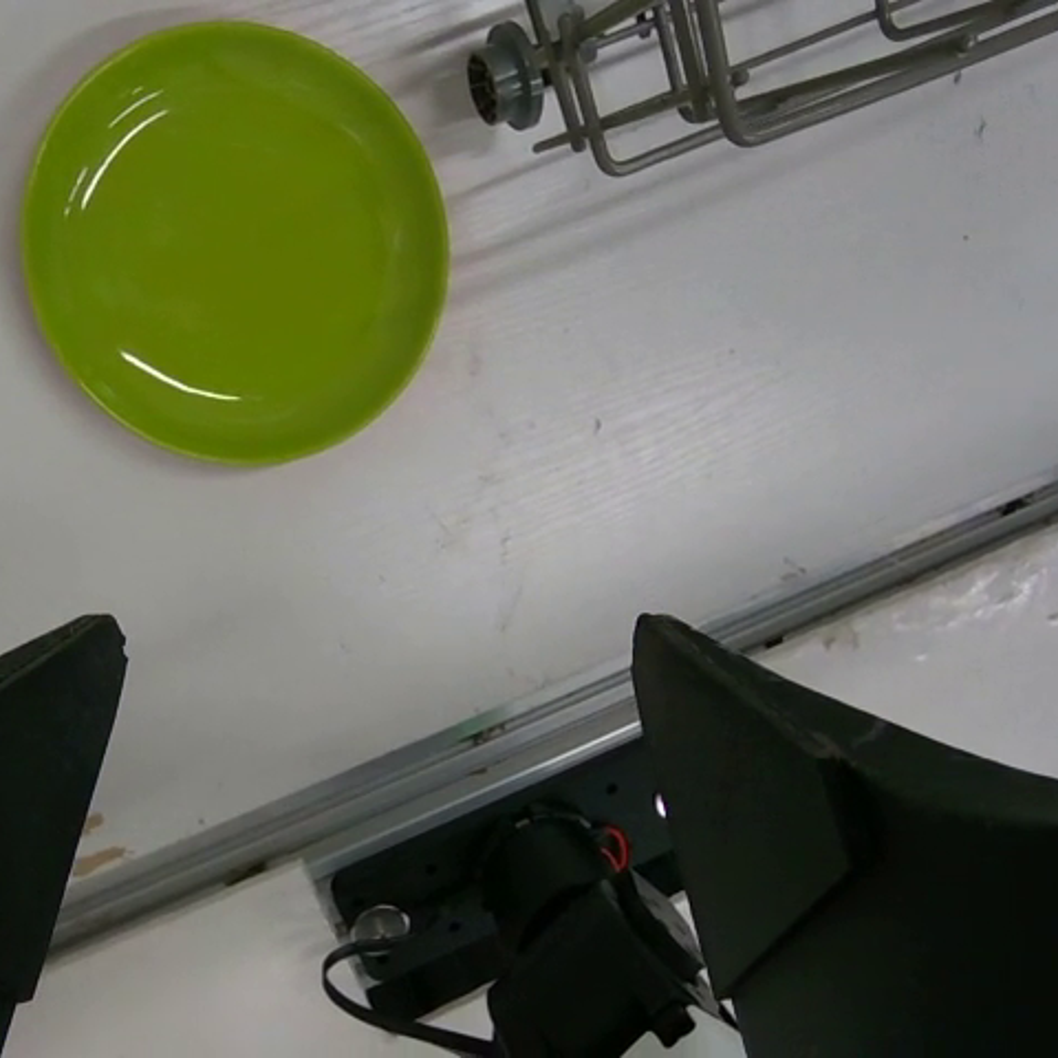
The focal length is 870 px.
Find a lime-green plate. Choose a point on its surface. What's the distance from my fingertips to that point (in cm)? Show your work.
Where the fingertips would meet: at (371, 635), depth ≈ 14.9 cm
Lime-green plate: at (239, 234), depth ≈ 32.1 cm
Forward = object depth - fingertip depth = 32.1 - 14.9 = 17.2 cm
Right of the fingertips ≈ -5.6 cm
Down from the fingertips ≈ -13.1 cm
Distance = √(forward² + right² + down²) = √(17.2² + (-5.6)² + (-13.1)²) = 22.3 cm
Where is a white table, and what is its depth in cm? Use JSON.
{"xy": [752, 378], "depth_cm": 39.7}
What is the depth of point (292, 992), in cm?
43.4
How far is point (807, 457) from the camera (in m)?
0.42
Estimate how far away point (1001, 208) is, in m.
0.40
